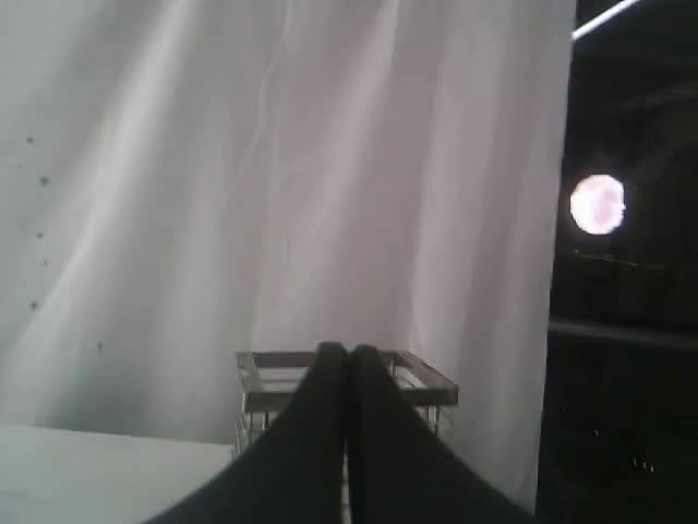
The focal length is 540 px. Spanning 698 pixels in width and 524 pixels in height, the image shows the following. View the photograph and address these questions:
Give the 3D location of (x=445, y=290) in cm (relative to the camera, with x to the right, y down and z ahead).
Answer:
(13.8, 7.4, 76.0)

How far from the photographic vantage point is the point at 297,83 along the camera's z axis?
2.517ft

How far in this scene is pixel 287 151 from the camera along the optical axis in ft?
2.501

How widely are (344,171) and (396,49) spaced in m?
0.186

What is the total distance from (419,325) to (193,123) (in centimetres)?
42.6

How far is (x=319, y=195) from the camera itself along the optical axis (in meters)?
0.760

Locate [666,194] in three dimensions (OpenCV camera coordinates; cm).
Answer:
(57.9, -7.9, 98.5)

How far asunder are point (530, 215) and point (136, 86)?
1.923ft

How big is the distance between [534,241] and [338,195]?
0.287 meters

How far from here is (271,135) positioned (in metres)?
0.762

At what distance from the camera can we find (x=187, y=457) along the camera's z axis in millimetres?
694

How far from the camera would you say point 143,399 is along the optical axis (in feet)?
2.513

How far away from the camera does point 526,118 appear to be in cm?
76.4

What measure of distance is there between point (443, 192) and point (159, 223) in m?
0.400

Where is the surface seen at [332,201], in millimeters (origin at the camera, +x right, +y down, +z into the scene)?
(-22, -52, 758)

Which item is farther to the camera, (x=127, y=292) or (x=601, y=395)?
(x=601, y=395)

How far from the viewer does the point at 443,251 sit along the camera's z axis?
76.0 centimetres

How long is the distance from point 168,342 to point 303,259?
0.222 meters

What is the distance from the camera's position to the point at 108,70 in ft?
2.532

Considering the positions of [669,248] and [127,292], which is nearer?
[127,292]

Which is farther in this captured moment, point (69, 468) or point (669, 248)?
point (669, 248)
